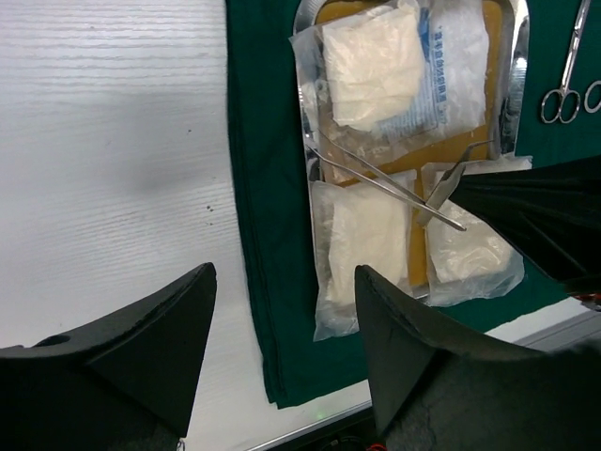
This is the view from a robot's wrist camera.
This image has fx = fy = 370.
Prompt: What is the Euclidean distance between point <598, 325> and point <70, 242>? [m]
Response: 0.619 m

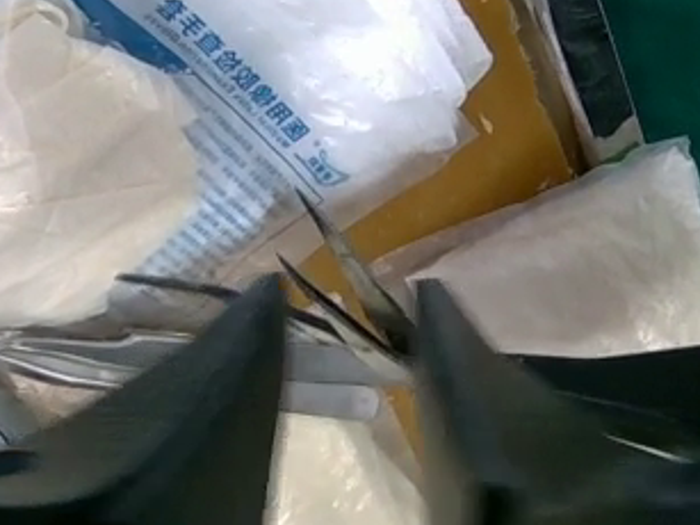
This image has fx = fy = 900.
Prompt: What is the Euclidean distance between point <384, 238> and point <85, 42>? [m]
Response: 0.096 m

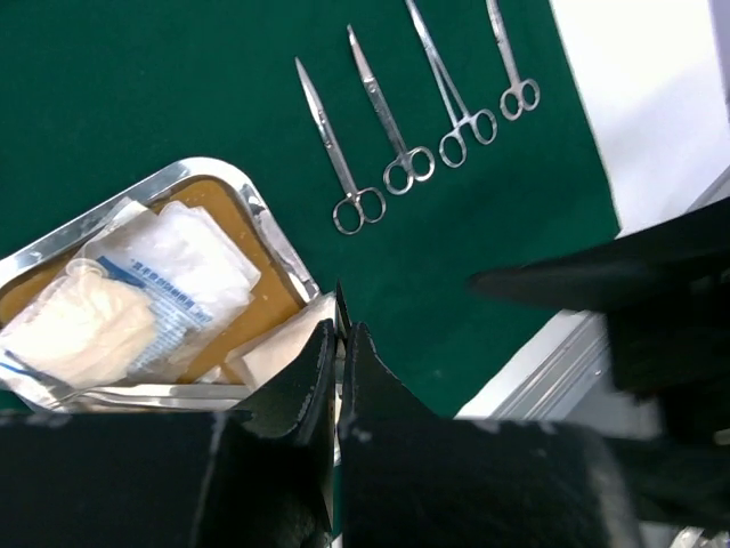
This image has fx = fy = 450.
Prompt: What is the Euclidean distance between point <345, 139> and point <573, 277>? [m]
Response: 0.232 m

